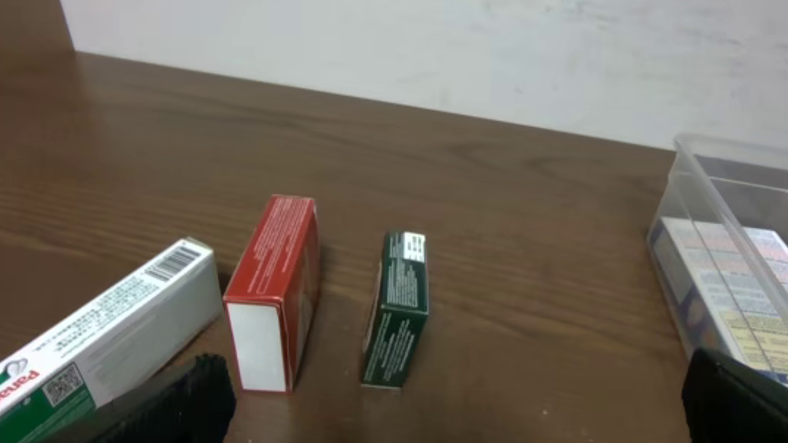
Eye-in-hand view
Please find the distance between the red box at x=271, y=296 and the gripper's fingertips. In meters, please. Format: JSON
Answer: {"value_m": 0.151}
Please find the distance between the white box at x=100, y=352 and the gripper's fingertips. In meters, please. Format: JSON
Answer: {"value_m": 0.204}
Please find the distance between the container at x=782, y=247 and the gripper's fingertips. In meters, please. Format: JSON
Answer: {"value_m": 0.397}
